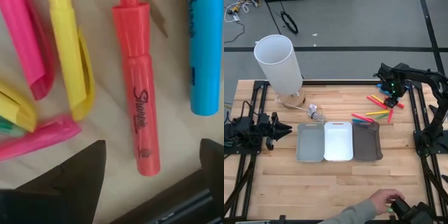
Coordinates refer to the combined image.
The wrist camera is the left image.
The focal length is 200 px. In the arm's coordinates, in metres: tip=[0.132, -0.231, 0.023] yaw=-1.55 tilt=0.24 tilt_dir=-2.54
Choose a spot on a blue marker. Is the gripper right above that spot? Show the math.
Blue marker: pixel (205, 56)
Spot straight below the gripper: (147, 124)
Gap right in the image ≈ 0.032 m
Gap up in the image ≈ 0.041 m
Image right, in the arm's axes = (cos(yaw), sin(yaw)) = (cos(-1.55), sin(-1.55)) = (0.021, -1.000)
Image up, in the arm's axes = (-sin(yaw), cos(yaw)) = (1.000, 0.021)
Move = gap right · image right + gap up · image up = 0.032 · (0.021, -1.000) + 0.041 · (1.000, 0.021) = (0.042, -0.031) m
Target = tip + move = (0.132, -0.231) + (0.042, -0.031) = (0.174, -0.262) m
Distance to move = √(0.042² + (-0.031)²) = 0.052 m
Lined up (within 0.02 m)? 0.052 ≥ 0.02, so no
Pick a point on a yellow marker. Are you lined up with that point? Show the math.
Yellow marker: pixel (71, 56)
Spot straight below the gripper: (147, 124)
Gap right in the image ≈ -0.041 m
Gap up in the image ≈ 0.043 m
Image right, in the arm's axes = (cos(yaw), sin(yaw)) = (cos(-1.55), sin(-1.55)) = (0.021, -1.000)
Image up, in the arm's axes = (-sin(yaw), cos(yaw)) = (1.000, 0.021)
Move = gap right · image right + gap up · image up = -0.041 · (0.021, -1.000) + 0.043 · (1.000, 0.021) = (0.042, 0.042) m
Target = tip + move = (0.132, -0.231) + (0.042, 0.042) = (0.174, -0.189) m
Distance to move = √(0.042² + 0.042²) = 0.059 m
Lined up (within 0.02 m)? 0.059 ≥ 0.02, so no
